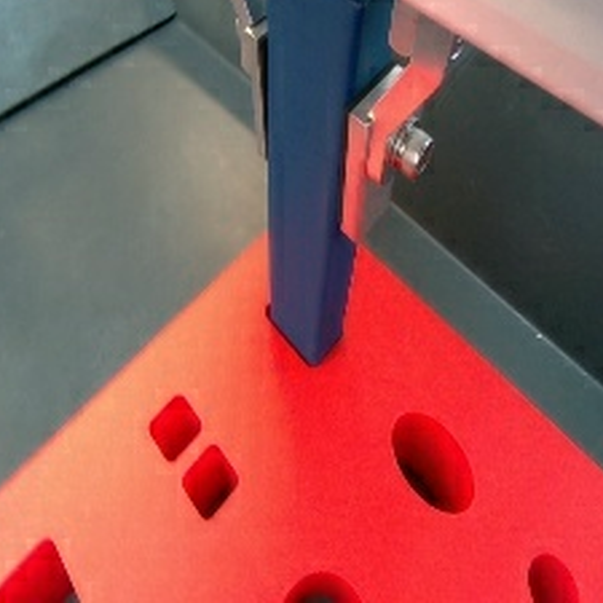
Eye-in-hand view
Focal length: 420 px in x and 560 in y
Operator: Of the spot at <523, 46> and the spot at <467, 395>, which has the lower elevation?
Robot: Of the spot at <523, 46> and the spot at <467, 395>, the spot at <467, 395> is lower.
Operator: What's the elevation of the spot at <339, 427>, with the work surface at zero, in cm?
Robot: Relative to the work surface, the height of the spot at <339, 427> is 4.9 centimeters.
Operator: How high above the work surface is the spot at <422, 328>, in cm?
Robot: Measured up from the work surface, the spot at <422, 328> is at 4.8 centimeters.
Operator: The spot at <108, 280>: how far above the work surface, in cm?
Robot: Measured up from the work surface, the spot at <108, 280> is at 0.0 centimeters.
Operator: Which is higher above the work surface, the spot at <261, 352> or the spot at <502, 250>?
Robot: The one that's higher is the spot at <261, 352>.
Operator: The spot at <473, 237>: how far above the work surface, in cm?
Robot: Measured up from the work surface, the spot at <473, 237> is at 1.6 centimeters.
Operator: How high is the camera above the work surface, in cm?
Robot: The lens's height over the work surface is 22.4 centimeters.
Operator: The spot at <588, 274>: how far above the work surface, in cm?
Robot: The spot at <588, 274> is 3.8 centimeters above the work surface.
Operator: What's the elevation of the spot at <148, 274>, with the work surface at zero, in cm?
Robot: The spot at <148, 274> is 0.0 centimeters above the work surface.
